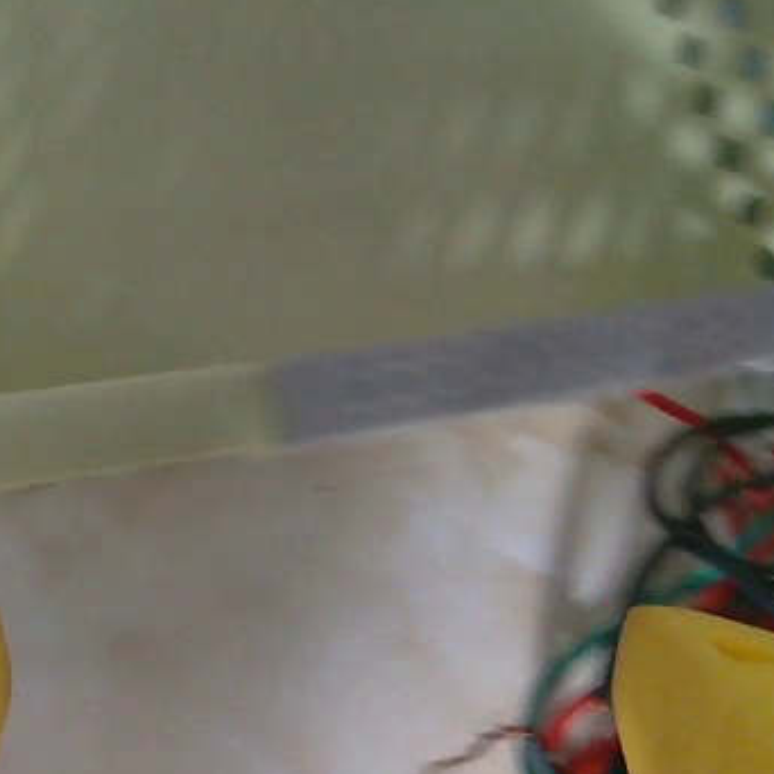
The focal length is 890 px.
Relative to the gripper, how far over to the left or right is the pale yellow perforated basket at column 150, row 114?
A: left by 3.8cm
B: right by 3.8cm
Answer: A
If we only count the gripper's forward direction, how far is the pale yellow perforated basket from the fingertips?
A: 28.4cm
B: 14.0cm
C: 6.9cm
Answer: B
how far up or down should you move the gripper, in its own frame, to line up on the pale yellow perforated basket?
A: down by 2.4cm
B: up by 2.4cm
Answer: B
